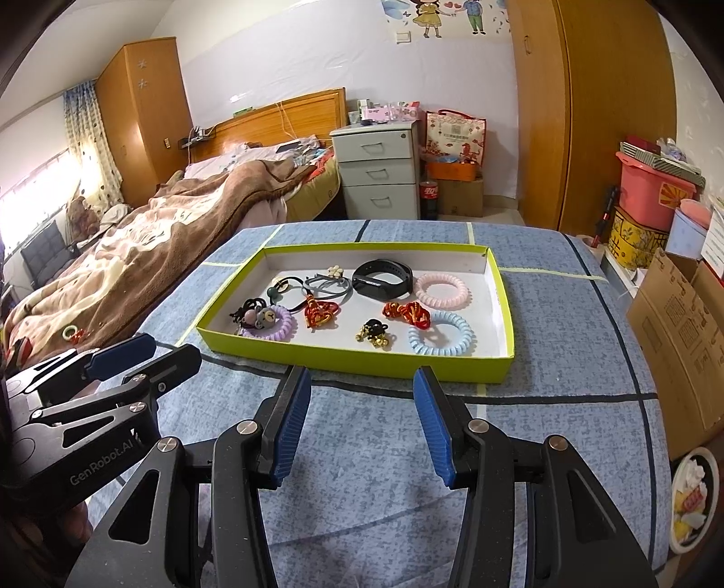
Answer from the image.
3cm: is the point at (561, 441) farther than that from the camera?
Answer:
Yep
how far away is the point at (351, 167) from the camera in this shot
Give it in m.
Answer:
1.265m from the camera.
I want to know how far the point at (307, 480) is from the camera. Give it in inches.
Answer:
About 6.0in from the camera.
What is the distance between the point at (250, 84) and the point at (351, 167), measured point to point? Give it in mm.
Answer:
Straight line: 1225mm.
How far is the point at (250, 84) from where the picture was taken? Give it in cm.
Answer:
Somewhere near 145.2cm.
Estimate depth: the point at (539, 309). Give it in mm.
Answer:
About 234mm.
